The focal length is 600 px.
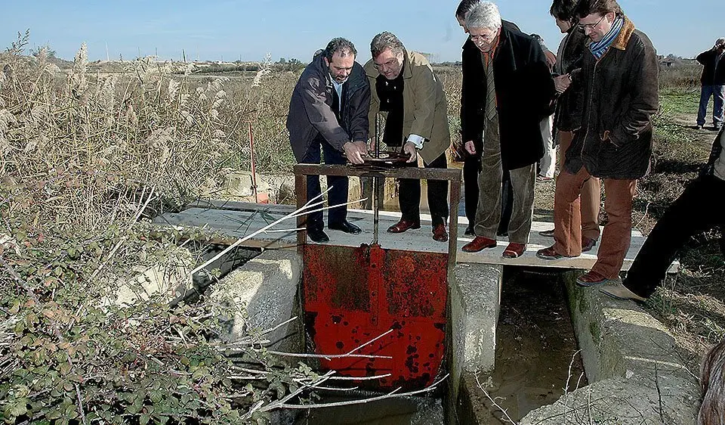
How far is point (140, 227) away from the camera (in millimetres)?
2781

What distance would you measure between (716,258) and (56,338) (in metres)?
4.81

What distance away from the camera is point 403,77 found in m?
4.34

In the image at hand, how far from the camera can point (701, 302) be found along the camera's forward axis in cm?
402

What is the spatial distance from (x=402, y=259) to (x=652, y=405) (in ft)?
6.85

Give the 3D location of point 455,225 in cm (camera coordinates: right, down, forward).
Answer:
(62, 9, 395)

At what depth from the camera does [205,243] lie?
4133 millimetres

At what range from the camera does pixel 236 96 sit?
8.06 meters

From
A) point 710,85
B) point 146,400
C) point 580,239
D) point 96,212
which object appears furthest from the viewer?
point 710,85

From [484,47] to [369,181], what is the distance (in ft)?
11.7

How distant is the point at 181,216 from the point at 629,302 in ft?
11.8

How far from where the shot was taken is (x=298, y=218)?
433cm

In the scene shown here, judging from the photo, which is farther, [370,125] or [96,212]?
[370,125]

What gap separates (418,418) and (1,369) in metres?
3.02

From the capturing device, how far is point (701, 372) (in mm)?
1726

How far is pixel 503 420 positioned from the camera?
10.4ft

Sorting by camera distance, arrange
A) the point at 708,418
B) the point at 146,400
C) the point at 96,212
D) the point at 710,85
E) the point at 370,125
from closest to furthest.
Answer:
1. the point at 708,418
2. the point at 146,400
3. the point at 96,212
4. the point at 370,125
5. the point at 710,85

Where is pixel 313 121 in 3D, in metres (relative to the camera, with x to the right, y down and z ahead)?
(-0.35, -0.64, 4.19)

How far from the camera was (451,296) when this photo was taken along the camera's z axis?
411 centimetres

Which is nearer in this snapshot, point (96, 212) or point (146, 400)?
point (146, 400)

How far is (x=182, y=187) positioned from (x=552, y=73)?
3.31 m

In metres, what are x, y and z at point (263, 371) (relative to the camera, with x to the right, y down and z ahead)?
(-0.40, 0.63, 2.38)

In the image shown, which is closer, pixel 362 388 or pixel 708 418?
pixel 708 418
